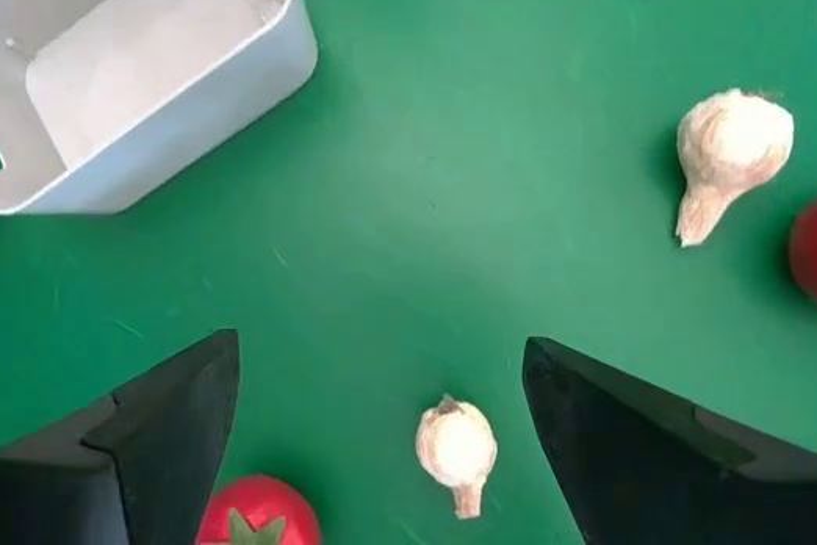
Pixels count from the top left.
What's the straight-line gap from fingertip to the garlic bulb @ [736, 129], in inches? around 8.4 in
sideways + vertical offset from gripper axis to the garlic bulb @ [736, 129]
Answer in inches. right by 6.4 in; up by 1.4 in
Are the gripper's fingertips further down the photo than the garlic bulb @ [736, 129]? yes
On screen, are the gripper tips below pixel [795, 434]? no
